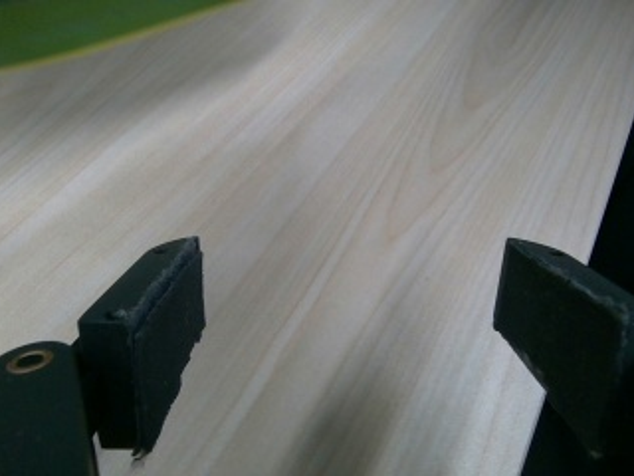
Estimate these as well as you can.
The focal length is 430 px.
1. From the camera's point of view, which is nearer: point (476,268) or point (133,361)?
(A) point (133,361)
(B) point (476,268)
A
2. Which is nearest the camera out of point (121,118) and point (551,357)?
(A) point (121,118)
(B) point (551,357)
B
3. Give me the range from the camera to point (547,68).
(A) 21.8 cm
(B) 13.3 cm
A
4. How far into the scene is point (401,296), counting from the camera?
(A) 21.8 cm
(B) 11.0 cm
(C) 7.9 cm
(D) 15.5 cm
D
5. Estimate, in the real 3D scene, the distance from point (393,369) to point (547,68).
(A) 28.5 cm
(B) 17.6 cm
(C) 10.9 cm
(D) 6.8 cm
B
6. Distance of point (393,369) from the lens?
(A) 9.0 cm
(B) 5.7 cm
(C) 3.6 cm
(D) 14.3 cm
D
